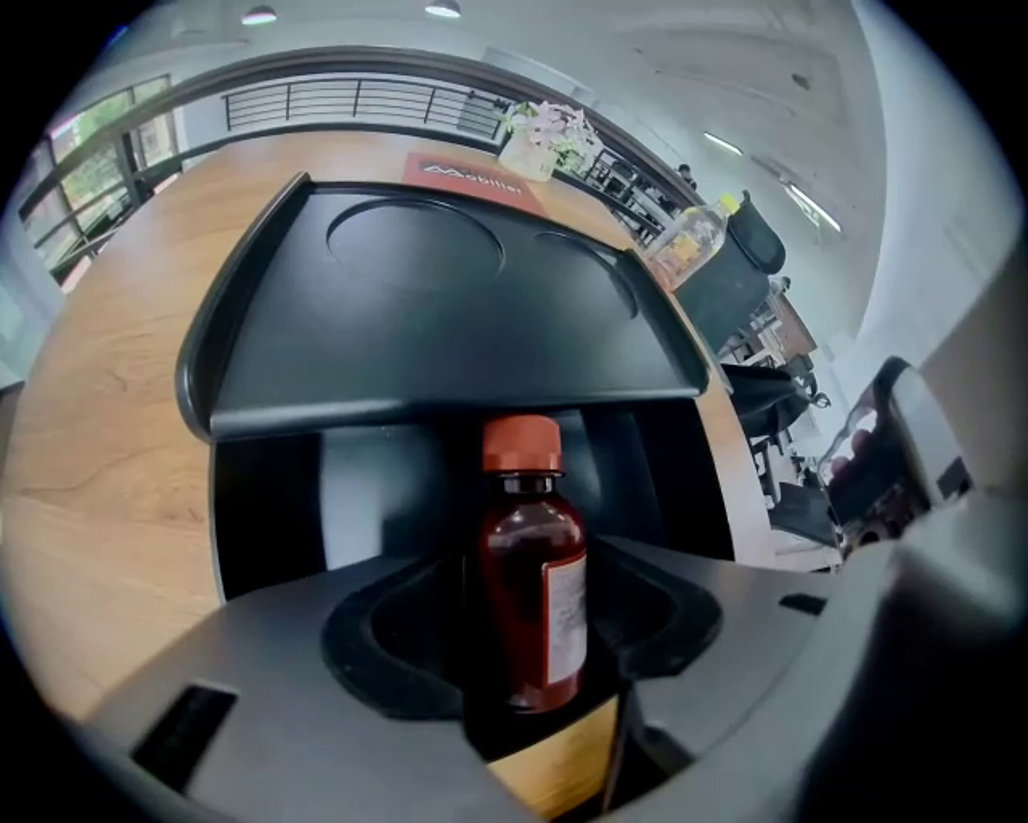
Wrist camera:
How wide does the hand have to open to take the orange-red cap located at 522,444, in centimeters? approx. 1.9 cm
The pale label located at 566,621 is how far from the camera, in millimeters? approx. 66 mm
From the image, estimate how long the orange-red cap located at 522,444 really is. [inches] approx. 1.0 in
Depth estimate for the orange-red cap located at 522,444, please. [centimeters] approx. 7.8 cm
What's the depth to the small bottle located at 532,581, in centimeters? approx. 6.7 cm
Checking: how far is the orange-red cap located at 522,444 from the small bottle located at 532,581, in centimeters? approx. 4.4 cm
